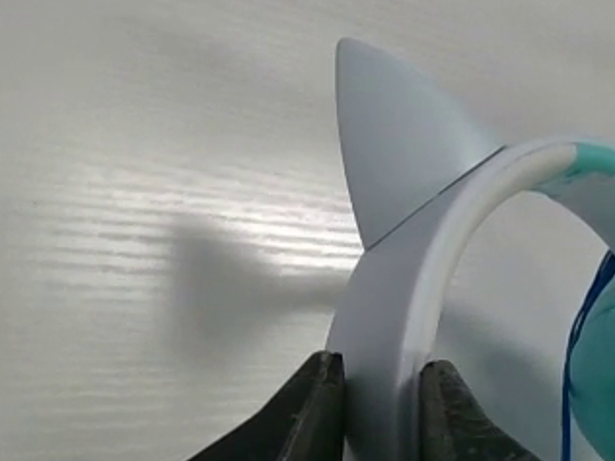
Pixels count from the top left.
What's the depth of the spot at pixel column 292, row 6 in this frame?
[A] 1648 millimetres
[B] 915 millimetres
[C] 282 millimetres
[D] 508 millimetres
C
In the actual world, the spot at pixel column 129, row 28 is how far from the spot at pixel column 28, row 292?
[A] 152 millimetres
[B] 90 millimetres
B
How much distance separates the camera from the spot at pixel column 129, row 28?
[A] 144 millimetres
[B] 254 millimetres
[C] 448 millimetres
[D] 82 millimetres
B
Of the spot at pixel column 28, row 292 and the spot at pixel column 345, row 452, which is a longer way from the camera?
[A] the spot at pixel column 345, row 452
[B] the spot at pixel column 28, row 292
B
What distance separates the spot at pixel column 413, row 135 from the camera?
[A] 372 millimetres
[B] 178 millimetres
B
